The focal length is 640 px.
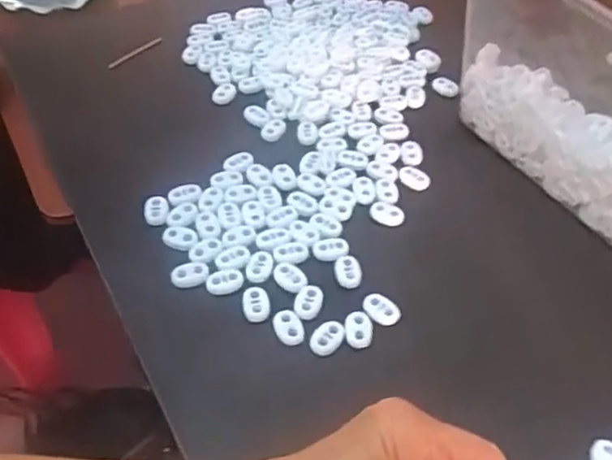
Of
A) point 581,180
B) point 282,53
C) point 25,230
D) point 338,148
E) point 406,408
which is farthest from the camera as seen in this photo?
point 25,230

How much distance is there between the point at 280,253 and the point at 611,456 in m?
0.21

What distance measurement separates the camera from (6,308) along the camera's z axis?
1.00m

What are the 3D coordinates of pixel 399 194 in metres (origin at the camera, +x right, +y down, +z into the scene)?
(0.065, -0.024, 0.440)

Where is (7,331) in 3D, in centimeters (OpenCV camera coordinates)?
(-47.5, 16.1, 101.6)

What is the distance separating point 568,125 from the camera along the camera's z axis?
0.43 m

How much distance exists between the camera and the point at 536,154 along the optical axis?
436 mm

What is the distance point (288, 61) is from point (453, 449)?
1.159ft

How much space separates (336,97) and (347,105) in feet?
0.04

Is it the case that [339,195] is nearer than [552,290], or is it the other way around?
[339,195]

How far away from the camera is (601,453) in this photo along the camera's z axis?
0.32 meters

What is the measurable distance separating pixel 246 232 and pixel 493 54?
0.23 metres

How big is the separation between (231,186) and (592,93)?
29.1 centimetres

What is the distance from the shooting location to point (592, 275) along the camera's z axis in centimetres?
47.4

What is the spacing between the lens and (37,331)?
3.374 ft

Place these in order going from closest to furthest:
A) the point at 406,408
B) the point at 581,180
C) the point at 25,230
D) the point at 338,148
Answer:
the point at 406,408 < the point at 581,180 < the point at 338,148 < the point at 25,230

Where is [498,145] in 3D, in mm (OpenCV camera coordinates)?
(143, -63, 472)

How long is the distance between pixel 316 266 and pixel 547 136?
0.18 meters

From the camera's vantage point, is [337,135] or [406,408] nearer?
[406,408]

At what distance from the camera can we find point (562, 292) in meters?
0.49

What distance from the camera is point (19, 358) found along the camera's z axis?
1041mm

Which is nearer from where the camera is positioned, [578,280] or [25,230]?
[578,280]

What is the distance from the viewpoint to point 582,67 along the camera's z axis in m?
0.51
